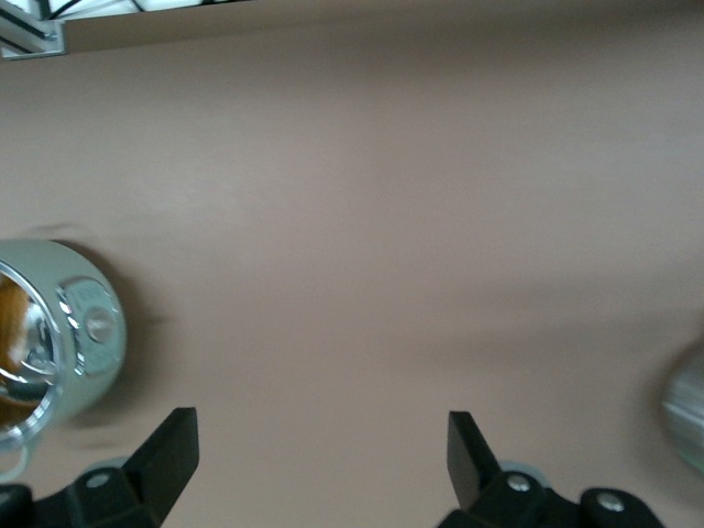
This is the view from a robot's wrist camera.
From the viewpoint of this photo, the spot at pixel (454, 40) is 52.6 cm away.
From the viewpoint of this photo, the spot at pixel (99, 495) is 10.0 cm away.
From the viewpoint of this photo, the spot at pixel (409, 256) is 56.2 cm away.
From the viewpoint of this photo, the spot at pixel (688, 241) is 53.7 cm away.
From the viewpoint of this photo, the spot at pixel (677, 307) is 54.7 cm away.
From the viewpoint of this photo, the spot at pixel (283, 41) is 53.9 cm away.
